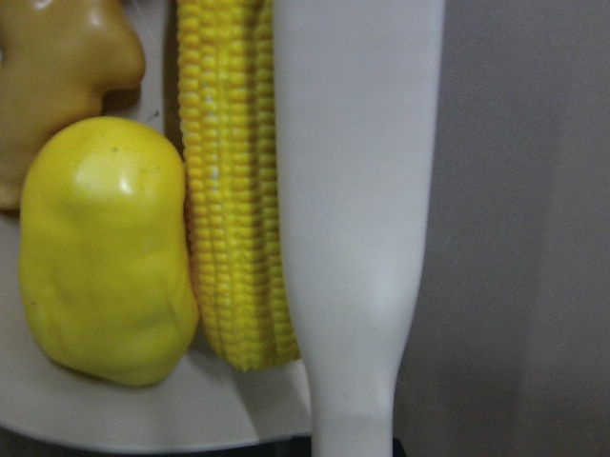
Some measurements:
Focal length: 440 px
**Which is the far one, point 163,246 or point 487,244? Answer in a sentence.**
Between point 163,246 and point 487,244, the more distant from the lens is point 487,244.

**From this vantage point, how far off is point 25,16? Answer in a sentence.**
Looking through the camera, point 25,16 is about 14.4 cm away.

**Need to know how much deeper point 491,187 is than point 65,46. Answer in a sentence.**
The front-to-back separation from point 65,46 back to point 491,187 is 4.3 cm.

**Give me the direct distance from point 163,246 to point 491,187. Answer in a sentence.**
Measured in 3D, the distance from point 163,246 to point 491,187 is 13.6 cm.

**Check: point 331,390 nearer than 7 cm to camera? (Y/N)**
N

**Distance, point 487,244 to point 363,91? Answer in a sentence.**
As the crow flies, point 487,244 to point 363,91 is 12.2 cm.

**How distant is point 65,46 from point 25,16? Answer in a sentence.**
The distance from point 25,16 to point 65,46 is 1.6 cm.

